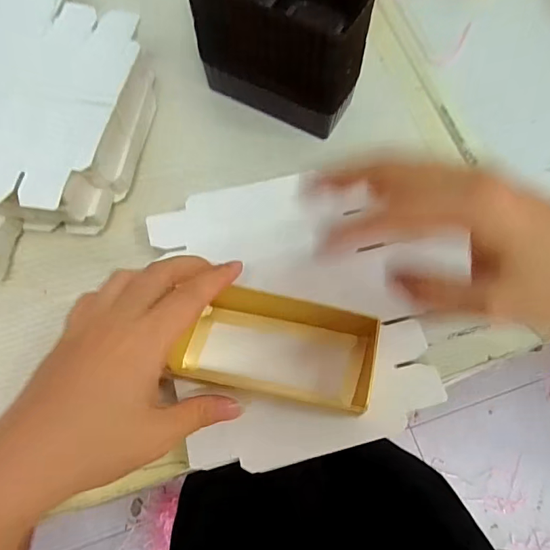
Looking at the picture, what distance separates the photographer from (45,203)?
0.272 m

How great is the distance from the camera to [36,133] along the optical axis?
11.68 inches

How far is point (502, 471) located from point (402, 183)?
38.13 inches

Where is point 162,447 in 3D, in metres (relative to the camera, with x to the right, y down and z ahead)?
(-0.054, 0.084, 0.197)

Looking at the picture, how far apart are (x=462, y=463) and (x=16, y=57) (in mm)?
1043

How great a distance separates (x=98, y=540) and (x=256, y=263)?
851 mm

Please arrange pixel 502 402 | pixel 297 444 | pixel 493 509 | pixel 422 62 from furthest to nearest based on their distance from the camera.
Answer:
1. pixel 502 402
2. pixel 493 509
3. pixel 422 62
4. pixel 297 444

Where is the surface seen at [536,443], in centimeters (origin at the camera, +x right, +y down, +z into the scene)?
(61.5, 39.9, 92.2)

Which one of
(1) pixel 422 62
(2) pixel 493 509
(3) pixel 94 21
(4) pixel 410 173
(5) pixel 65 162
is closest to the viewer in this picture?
(4) pixel 410 173

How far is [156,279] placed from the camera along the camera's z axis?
225mm

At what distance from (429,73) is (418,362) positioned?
0.258 m

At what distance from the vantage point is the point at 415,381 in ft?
0.848

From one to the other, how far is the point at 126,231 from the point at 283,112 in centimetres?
14.9

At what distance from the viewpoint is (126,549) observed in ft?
2.764

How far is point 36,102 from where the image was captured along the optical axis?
311 mm

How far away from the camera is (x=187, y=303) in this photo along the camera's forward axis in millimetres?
216

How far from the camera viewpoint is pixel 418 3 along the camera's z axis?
1.397 feet

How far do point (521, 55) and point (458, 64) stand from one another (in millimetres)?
56

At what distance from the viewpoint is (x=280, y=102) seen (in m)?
0.346

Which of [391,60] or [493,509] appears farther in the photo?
[493,509]

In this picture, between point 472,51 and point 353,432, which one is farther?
point 472,51

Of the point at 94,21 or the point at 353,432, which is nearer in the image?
the point at 353,432

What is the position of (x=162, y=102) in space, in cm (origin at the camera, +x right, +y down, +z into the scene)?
(-8.9, -13.2, 37.3)
